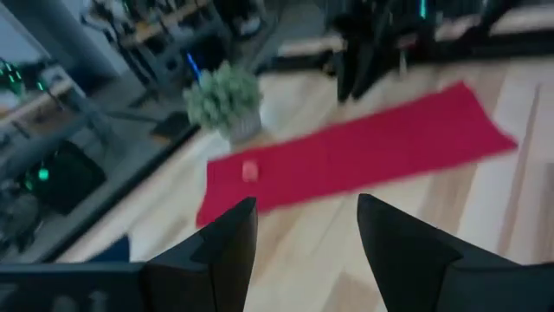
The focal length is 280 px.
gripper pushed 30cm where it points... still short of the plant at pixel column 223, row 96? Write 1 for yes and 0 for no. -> 1
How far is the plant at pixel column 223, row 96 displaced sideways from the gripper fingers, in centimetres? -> Maybe 11.5cm to the left.
